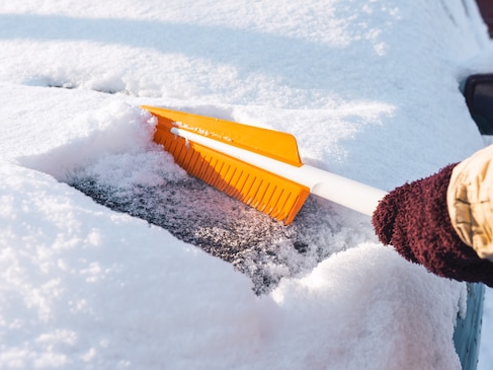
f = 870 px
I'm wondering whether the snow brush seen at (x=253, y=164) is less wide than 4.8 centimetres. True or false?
false
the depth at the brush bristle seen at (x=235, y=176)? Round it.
131 centimetres
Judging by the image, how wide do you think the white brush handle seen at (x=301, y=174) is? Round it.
3 centimetres
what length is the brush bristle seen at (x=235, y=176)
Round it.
24 centimetres
